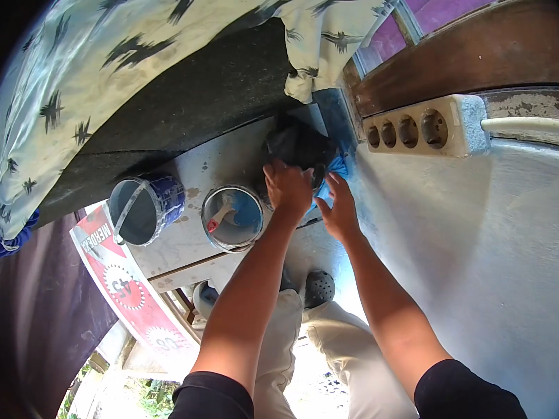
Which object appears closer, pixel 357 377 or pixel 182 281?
pixel 357 377

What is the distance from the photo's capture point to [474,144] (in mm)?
111

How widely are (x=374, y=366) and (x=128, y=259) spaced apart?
2.959 ft

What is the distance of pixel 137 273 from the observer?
0.719 metres

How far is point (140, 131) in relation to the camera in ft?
0.893

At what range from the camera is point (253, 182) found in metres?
0.663

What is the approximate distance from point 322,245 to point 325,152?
1.095ft

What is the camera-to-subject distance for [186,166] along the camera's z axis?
2.076ft

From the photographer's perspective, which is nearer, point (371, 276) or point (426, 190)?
point (426, 190)

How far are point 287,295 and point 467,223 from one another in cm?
57.3

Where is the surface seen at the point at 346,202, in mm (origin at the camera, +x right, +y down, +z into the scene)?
(141, -15, 439)

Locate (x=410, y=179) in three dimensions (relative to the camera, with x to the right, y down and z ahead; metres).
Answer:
(0.200, -0.048, 0.284)

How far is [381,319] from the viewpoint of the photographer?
0.958ft

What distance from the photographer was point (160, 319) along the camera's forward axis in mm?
787

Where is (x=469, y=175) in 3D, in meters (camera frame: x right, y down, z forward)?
(0.193, -0.038, 0.154)

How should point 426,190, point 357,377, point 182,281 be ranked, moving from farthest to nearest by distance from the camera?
point 182,281, point 357,377, point 426,190

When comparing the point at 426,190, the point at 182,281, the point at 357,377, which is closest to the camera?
the point at 426,190

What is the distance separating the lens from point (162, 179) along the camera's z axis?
0.554 metres

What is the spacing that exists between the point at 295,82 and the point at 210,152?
0.409 m

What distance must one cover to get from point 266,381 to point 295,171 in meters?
0.429

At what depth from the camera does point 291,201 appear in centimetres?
39.9

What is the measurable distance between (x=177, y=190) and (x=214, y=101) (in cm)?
37.5
